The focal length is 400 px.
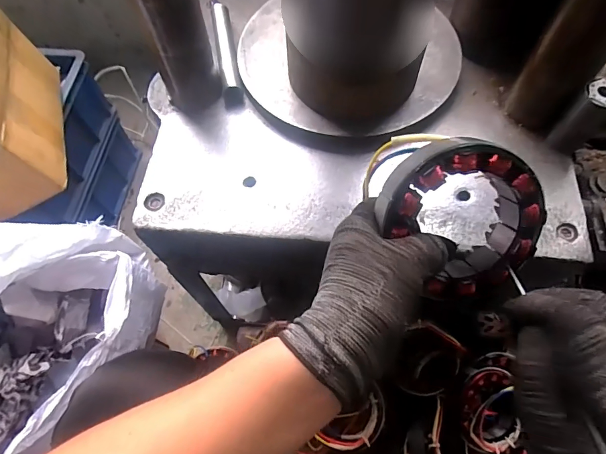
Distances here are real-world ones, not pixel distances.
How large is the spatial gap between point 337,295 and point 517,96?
1.136 ft

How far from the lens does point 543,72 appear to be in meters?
0.397

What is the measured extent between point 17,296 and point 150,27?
368 millimetres

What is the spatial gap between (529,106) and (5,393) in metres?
0.691

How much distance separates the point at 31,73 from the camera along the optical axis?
628 mm

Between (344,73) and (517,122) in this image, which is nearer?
(344,73)

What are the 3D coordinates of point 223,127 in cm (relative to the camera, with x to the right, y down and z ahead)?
(-9.2, -11.6, 46.3)

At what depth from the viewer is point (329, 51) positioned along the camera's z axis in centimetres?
36.7

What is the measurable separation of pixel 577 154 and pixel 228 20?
50.3 centimetres

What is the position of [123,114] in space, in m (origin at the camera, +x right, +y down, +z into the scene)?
(-0.410, -0.257, 0.910)

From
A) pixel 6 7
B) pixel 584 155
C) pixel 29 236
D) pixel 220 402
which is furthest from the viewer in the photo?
pixel 6 7

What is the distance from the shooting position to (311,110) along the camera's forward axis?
0.446 meters

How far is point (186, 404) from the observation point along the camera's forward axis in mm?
247

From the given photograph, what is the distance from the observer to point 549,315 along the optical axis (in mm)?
228

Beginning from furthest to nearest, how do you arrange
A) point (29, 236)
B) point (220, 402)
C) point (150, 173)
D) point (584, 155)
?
point (584, 155)
point (29, 236)
point (150, 173)
point (220, 402)

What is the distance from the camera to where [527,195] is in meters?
0.277

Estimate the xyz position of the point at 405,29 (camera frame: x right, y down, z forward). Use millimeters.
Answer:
(101, -195, 393)

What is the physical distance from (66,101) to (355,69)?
575mm

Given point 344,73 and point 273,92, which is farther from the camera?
point 273,92

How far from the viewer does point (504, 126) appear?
0.452m

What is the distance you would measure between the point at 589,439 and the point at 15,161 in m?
0.639

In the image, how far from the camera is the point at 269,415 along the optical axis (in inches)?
9.22

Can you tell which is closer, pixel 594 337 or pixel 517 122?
pixel 594 337
